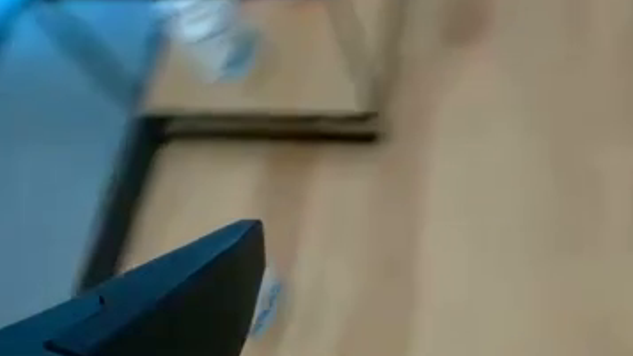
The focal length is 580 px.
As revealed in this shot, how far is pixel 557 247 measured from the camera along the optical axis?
0.406 meters

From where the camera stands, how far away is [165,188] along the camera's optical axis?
1.706ft

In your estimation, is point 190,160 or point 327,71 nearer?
point 327,71

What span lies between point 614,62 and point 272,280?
0.340 meters

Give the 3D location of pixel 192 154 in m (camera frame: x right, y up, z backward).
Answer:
(-0.106, 0.021, -0.529)

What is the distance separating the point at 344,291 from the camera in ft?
1.435

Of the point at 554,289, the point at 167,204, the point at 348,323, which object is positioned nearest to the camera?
the point at 554,289

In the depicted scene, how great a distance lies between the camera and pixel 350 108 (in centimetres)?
45.5

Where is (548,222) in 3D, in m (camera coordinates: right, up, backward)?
(0.176, -0.034, -0.416)

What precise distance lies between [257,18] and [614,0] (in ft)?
1.078

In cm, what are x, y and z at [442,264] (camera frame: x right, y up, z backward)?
(9.5, -6.5, -42.5)

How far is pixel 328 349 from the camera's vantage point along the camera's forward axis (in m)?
0.421

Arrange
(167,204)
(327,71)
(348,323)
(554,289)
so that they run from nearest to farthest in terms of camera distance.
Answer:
(554,289), (348,323), (327,71), (167,204)

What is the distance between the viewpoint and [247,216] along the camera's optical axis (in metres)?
0.487

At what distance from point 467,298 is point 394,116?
17.0 cm

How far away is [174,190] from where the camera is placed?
517 mm

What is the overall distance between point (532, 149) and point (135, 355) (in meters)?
0.424

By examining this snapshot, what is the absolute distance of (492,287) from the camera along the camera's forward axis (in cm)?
40.8

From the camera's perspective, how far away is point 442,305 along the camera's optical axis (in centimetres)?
41.2

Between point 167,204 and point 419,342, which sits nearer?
point 419,342

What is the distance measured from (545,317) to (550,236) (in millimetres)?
62

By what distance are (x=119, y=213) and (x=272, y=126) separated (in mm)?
142
